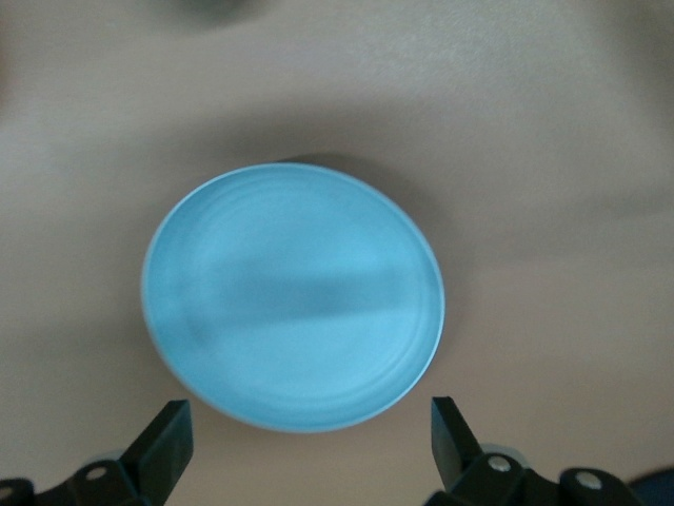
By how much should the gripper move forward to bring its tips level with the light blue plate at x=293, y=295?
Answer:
13.1 centimetres.
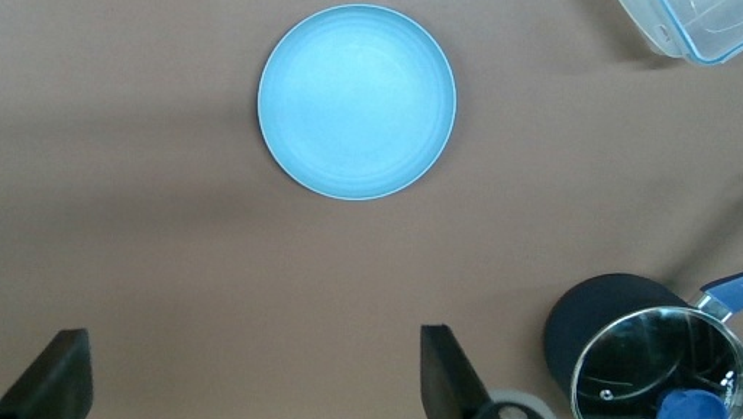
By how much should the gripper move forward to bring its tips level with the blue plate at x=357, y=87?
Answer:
43.1 centimetres.
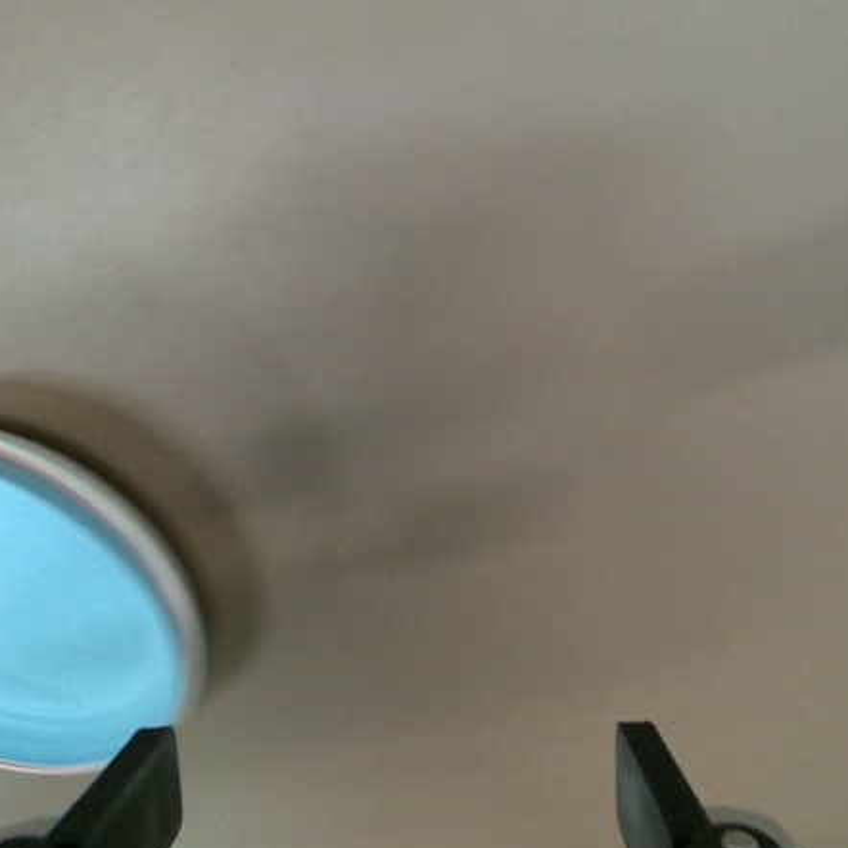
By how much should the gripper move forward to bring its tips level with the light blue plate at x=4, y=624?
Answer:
18.2 centimetres.
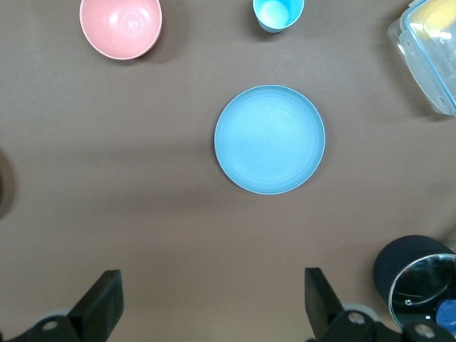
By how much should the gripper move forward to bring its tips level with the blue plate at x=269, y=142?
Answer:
42.6 centimetres.
